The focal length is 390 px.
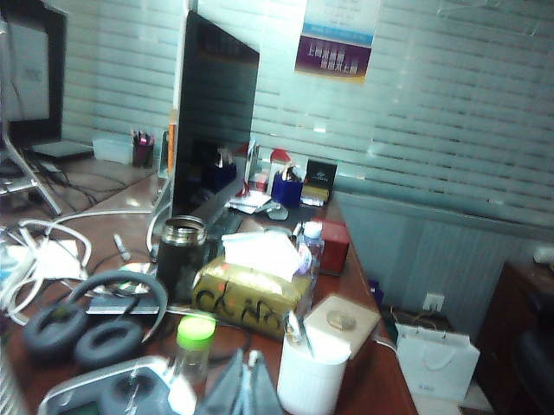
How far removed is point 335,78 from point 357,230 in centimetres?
69.0

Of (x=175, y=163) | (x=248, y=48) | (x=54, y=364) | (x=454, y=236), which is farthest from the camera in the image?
(x=454, y=236)

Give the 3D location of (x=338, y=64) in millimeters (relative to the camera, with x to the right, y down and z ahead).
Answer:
(231, -612, 1670)

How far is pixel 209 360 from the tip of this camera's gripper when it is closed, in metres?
0.56

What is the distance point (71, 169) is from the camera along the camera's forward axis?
4.809ft

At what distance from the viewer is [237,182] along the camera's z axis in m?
1.31

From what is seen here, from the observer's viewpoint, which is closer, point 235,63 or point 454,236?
point 235,63

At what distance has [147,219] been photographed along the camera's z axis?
1.13m

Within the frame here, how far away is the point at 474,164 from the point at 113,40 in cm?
166.3

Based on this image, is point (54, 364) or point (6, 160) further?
point (6, 160)

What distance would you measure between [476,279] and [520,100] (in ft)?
2.71

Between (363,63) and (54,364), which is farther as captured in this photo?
(363,63)

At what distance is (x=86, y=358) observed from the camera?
51.4cm

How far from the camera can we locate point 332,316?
61.5 centimetres

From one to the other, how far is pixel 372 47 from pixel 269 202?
0.79m

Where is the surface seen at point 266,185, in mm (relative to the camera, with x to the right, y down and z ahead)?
(-76, -97, 1635)

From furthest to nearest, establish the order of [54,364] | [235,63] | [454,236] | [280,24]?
1. [454,236]
2. [280,24]
3. [235,63]
4. [54,364]

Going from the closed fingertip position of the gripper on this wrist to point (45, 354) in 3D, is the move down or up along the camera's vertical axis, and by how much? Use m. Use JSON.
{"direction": "down", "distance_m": 0.156}

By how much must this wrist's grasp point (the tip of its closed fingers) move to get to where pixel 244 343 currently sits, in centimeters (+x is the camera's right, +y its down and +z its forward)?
(-5.8, 19.2, 57.3)

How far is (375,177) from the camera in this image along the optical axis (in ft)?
5.89

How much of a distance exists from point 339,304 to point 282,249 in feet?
0.48

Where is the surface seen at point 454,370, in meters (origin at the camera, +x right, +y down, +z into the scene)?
(0.711, 0.677, 1.649)

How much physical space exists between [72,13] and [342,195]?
54.38 inches

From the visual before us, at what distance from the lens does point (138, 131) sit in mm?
1721

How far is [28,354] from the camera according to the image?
549 mm

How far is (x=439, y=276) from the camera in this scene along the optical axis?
1.88 metres

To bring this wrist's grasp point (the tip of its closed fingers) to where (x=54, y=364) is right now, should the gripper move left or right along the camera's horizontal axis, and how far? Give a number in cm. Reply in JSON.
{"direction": "left", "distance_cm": 30.6}
